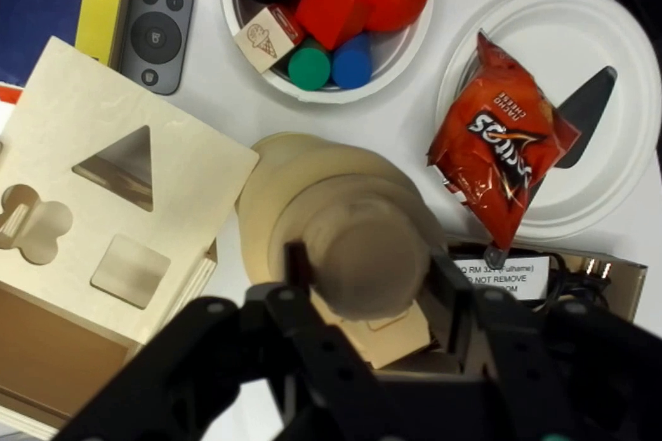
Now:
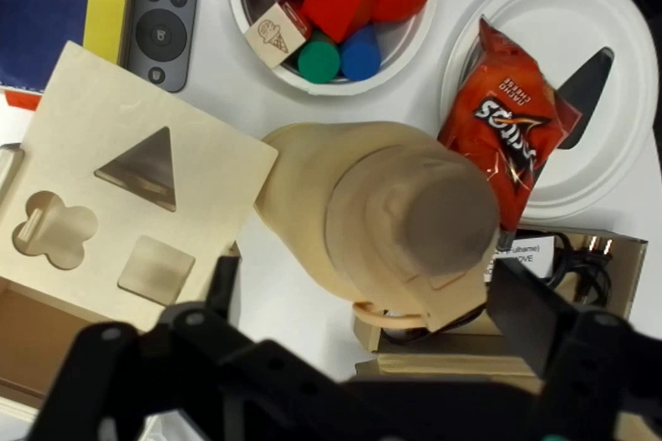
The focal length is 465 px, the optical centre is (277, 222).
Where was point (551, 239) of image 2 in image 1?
[546, 260]
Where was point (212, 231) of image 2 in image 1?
[189, 233]
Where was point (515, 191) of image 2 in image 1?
[509, 209]
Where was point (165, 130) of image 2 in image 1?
[145, 129]
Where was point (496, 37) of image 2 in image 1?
[493, 51]
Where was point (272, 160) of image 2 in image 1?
[252, 166]
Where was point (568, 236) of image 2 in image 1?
[564, 257]
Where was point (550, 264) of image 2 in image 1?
[544, 285]
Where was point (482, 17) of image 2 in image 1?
[480, 31]
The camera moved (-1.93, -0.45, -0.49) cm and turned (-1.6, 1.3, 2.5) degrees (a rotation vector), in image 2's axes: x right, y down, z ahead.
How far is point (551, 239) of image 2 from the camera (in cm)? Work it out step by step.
In image 1: (546, 260)
Lens distortion: small
With the camera's turn undone = (546, 260) rotated by (1.6, -1.3, -2.5) degrees = (533, 235)
Shift in x = 533 - 551 = -18 px
Pixels from centre = 533 - 277 = 256 px
Depth = (focal length * move right - pixels from centre * move ahead) / shift = (465 * (-1.93) - 256 * (-0.49)) / (-18) = (-897.45 - (-125.44)) / (-18) = -772.01 / (-18) = 42.9 cm
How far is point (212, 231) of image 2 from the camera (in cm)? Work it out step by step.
In image 1: (189, 233)
Lens distortion: small
With the camera's turn undone = (189, 233) rotated by (1.6, -1.3, -2.5) degrees = (178, 224)
Shift in x = 178 - 212 = -34 px
Pixels from centre = 178 - 277 = -99 px
Depth = (focal length * move right - pixels from centre * move ahead) / shift = (465 * (-1.93) - (-99) * (-0.49)) / (-34) = (-897.45 - 48.51) / (-34) = -945.96 / (-34) = 27.8 cm
